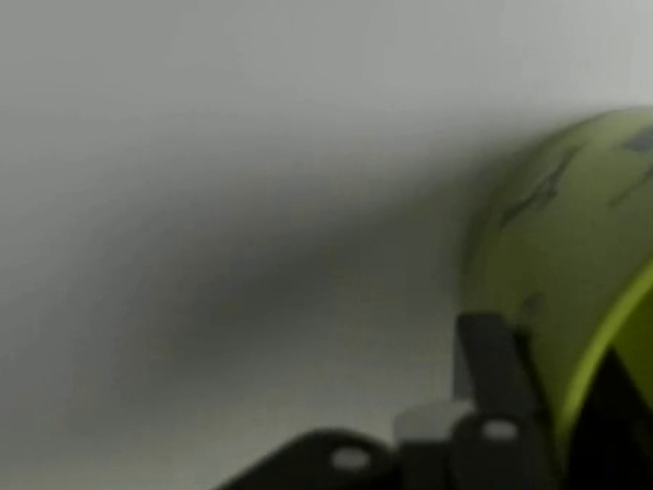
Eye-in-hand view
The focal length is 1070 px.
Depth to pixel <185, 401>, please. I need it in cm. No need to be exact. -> 24
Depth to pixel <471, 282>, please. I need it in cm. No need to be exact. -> 22
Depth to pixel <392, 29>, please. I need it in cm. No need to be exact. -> 22
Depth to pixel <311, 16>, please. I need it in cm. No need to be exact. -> 22
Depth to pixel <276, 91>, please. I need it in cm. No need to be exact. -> 22
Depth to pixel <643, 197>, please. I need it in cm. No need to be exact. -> 15
